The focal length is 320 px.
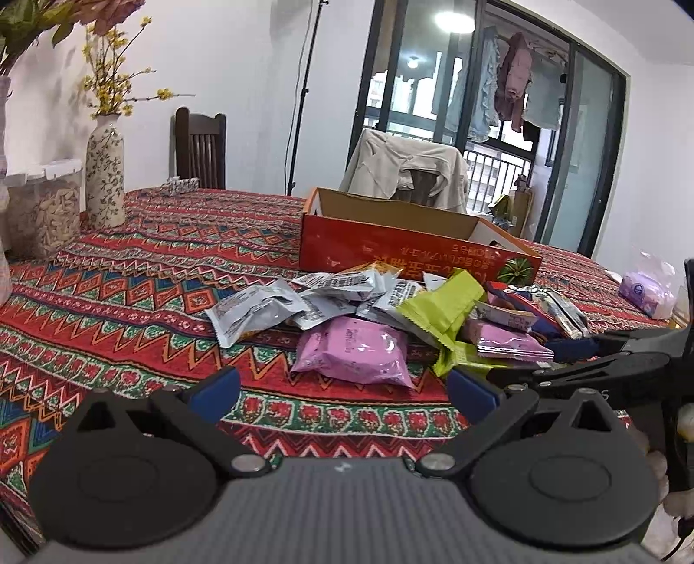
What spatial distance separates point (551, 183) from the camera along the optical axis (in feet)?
7.082

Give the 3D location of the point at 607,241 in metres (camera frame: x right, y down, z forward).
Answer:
(2.355, -0.425, 2.180)

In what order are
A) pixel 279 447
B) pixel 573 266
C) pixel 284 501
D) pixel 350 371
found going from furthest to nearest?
pixel 573 266
pixel 350 371
pixel 279 447
pixel 284 501

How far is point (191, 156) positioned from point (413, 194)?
35.68 inches

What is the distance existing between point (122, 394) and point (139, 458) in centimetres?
16.0

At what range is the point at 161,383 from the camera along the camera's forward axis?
7.57 inches

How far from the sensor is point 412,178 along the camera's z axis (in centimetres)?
132.5

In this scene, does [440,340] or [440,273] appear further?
[440,273]

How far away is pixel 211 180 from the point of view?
1.119m

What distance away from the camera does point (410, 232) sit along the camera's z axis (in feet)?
1.218

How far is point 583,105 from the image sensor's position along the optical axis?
1875mm

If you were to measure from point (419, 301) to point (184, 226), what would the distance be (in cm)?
40.9

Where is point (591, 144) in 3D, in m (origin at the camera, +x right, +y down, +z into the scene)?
(2.181, -1.277, 2.020)

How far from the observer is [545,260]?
697mm

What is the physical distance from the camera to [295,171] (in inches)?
72.74

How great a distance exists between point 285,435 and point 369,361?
0.263 feet

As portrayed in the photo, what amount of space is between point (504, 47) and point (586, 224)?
6.067ft

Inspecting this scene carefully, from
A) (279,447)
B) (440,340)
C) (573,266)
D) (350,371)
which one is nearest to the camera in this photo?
(279,447)

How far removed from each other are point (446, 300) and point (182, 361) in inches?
8.86

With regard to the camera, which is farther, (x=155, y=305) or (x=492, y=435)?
(x=155, y=305)

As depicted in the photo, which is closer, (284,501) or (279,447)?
(284,501)

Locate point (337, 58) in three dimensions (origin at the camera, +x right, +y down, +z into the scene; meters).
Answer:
(-0.043, -1.430, 1.643)

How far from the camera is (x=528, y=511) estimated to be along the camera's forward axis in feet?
0.129
